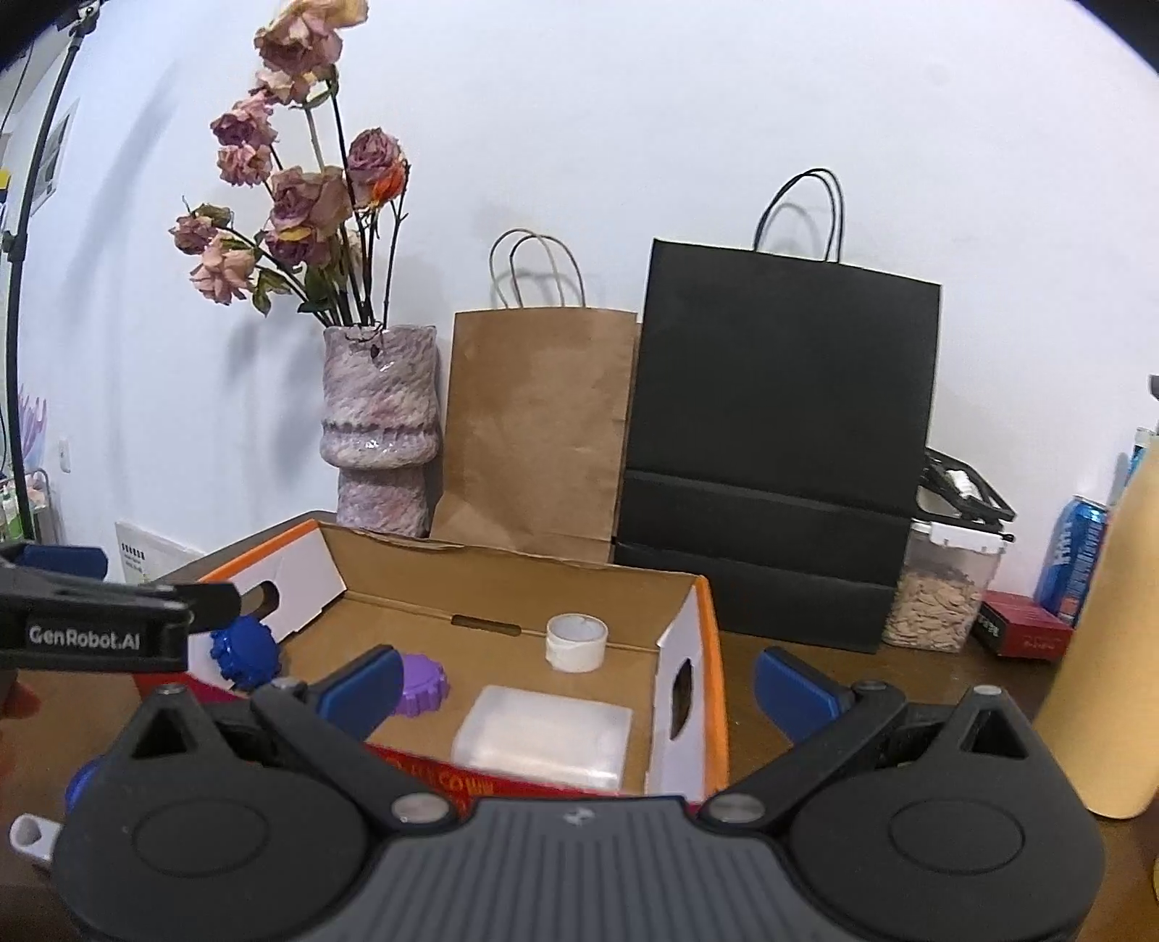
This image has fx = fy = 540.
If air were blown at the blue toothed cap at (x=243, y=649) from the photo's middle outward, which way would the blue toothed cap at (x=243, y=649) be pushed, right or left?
Left

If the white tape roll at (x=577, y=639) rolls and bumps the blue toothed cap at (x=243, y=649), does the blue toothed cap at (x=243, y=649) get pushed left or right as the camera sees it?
Left

